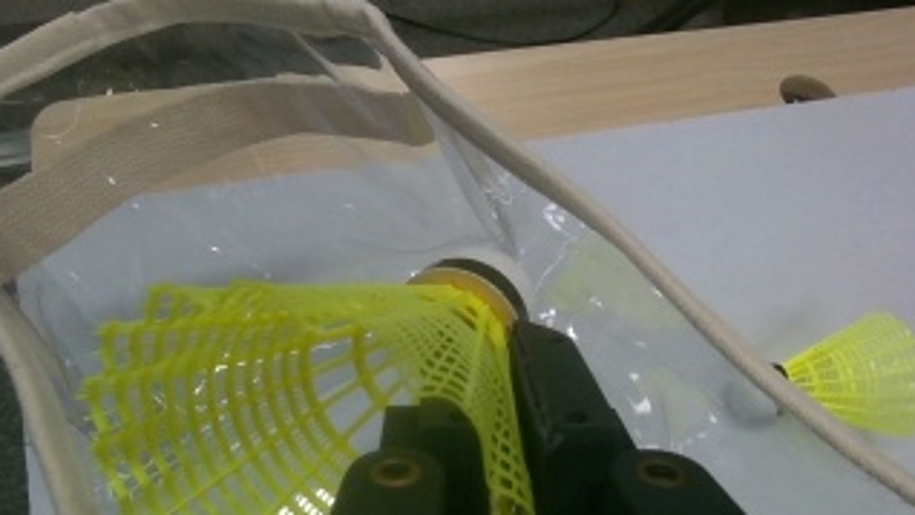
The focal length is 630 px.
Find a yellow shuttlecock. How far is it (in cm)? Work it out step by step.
Pixel: (861, 372)
Edge pixels: (836, 412), (913, 335)
Span in pixels = √((913 - 836)² + (412 - 335)²) = 109 px
Physical span ≈ 5.0 cm
Distance = focal length × physical span / span in pixels = 630 × 5.0 / 109 = 28.9 cm
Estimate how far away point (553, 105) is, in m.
0.44
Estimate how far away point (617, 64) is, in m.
0.47
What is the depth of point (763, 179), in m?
0.41
